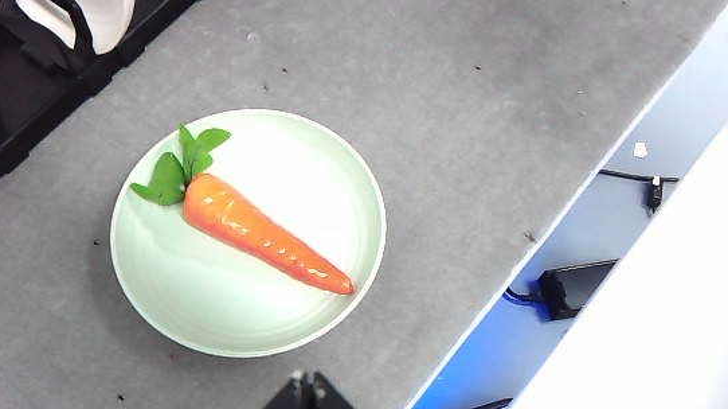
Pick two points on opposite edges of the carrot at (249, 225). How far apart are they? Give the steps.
True span ≈ 14.0 cm
Edge pixels: (186, 191), (351, 280)
Span in pixels = √((351 - 186)² + (280 - 191)²) = 187 px
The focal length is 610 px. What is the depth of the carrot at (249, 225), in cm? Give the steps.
Depth = focal length · true span / span in pixels = 610 · 14.0 / 187 = 45.7 cm
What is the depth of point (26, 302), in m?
0.452
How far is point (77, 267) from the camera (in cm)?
46.2
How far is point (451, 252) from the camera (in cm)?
45.9
